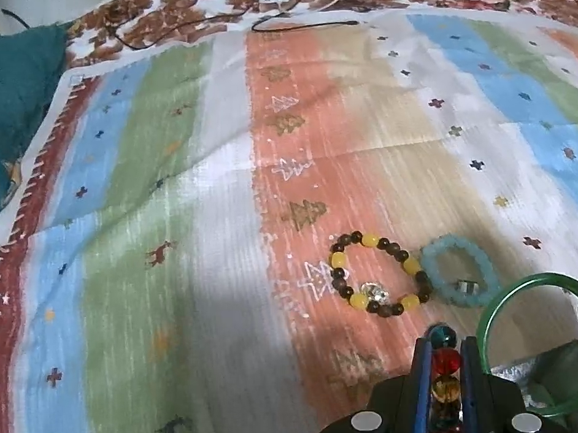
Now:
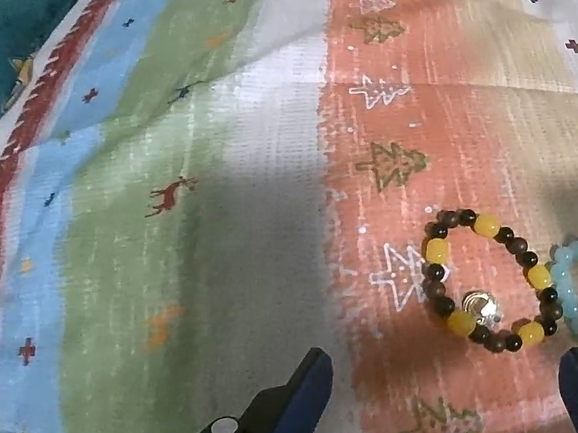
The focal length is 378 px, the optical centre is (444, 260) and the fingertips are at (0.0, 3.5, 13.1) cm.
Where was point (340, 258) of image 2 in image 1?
[277, 275]
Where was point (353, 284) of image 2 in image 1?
[287, 289]
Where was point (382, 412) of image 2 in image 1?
[313, 364]
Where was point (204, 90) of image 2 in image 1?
[173, 181]
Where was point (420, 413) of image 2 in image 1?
[339, 361]
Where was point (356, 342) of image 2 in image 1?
[292, 321]
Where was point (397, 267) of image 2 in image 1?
[314, 275]
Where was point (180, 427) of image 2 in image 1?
[182, 404]
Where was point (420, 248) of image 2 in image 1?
[328, 261]
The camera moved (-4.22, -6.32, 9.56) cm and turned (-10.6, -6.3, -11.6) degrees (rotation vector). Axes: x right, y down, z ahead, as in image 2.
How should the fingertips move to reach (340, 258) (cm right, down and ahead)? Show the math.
Same point in image 1: (277, 275)
Lens distortion: large, but it has little effect on this depth
Without the rotation = (277, 275) rotated by (10.6, 6.3, 11.6) degrees = (329, 177)
Shift in y = 177 − 258 = -81 px
Pixels from centre = 177 − 260 = -83 px
Depth = (focal length × move down − pixels from centre × move ahead) ÷ shift = (378 × (-6.32) − (-83) × 9.56) ÷ (-81) = (-2388.96 − (-793.48)) ÷ (-81) = -1595.48 ÷ (-81) = 19.7 cm
Right of the camera ≈ -5.6 cm
Down from the camera ≈ -0.1 cm
Offset = (right, down, depth) − fingertips = (-5.6, -0.1, 19.7) − (0.0, 3.5, 13.1) = (-5.6, -3.6, 6.6) cm
Between the fingers? no
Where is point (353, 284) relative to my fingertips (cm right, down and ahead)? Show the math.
Same point in image 1: (287, 289)
Lens distortion: small
Without the rotation = (287, 289) rotated by (10.6, 6.3, 11.6) degrees = (337, 192)
Shift in y = 192 − 284 = -92 px
Pixels from centre = 192 − 260 = -68 px
Depth = (focal length × move down − pixels from centre × move ahead) ÷ shift = (378 × (-6.32) − (-68) × 9.56) ÷ (-92) = (-2388.96 − (-650.08)) ÷ (-92) = -1738.88 ÷ (-92) = 18.9 cm
Right of the camera ≈ -4.7 cm
Down from the camera ≈ 1.3 cm
Offset = (right, down, depth) − fingertips = (-4.7, 1.3, 18.9) − (0.0, 3.5, 13.1) = (-4.7, -2.2, 5.8) cm
Between the fingers? no
